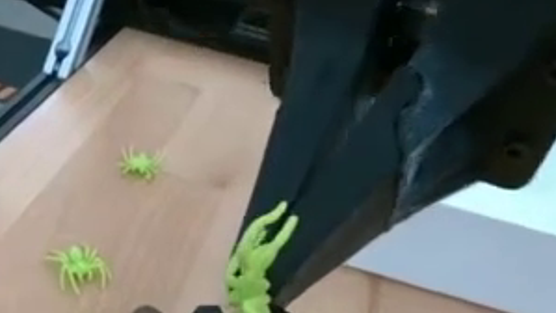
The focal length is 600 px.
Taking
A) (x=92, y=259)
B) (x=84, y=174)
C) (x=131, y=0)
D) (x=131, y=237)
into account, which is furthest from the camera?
(x=131, y=0)

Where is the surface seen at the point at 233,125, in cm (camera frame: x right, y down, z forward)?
(-3.2, -2.0, 42.2)

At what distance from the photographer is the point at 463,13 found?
0.127 meters

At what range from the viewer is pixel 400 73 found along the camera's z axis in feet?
0.420

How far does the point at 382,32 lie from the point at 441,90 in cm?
2.3

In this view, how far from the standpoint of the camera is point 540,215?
405 millimetres

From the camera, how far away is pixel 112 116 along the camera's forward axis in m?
0.397

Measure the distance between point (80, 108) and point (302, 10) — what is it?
293 millimetres

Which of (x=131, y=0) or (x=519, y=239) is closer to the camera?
(x=519, y=239)

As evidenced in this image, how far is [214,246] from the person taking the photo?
31.5cm

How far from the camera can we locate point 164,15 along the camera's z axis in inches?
7.89

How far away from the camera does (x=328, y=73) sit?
0.130 metres

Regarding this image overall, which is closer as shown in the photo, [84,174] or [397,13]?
[397,13]

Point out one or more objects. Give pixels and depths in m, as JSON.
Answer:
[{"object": "lime-green spider trinket", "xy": [261, 291], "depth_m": 0.107}]

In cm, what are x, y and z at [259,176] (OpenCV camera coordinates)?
(-0.4, 0.4, 12.3)

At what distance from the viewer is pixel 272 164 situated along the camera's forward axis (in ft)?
0.403

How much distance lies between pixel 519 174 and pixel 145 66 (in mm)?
366
